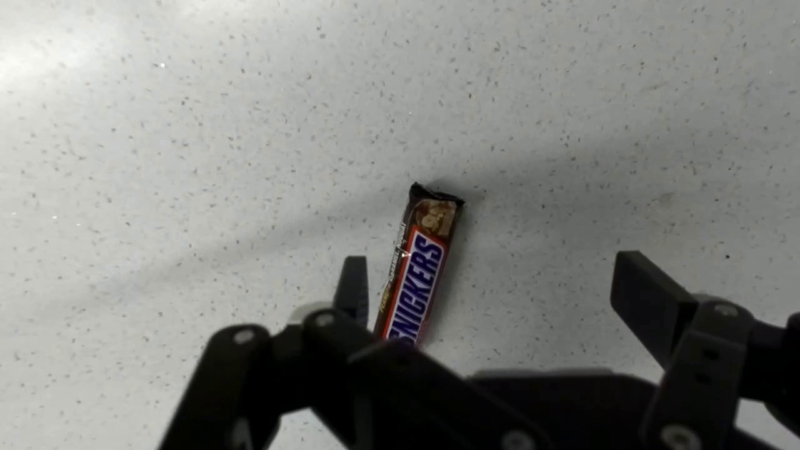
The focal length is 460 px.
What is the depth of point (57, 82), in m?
0.250
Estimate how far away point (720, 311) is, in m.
0.112
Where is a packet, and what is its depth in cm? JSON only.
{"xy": [415, 275], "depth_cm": 27.5}
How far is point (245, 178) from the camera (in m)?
0.272
